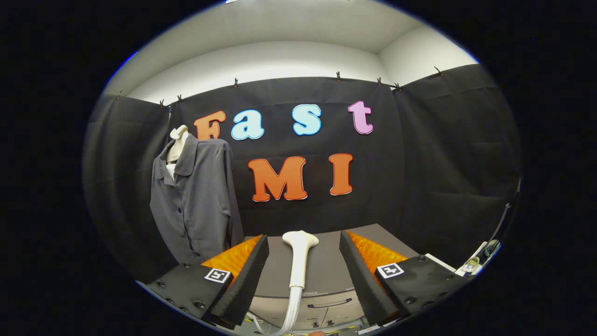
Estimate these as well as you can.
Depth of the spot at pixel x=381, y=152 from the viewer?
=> 114.6 cm
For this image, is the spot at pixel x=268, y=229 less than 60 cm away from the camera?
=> no
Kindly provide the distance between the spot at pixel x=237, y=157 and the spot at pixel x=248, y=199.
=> 37.1 cm
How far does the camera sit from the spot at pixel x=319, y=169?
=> 110.1 cm
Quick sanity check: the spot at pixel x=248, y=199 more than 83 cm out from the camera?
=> yes
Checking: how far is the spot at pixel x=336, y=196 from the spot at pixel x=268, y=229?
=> 61.3 cm
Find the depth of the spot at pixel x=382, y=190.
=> 116.5 cm
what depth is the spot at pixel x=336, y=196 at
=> 112.8 cm
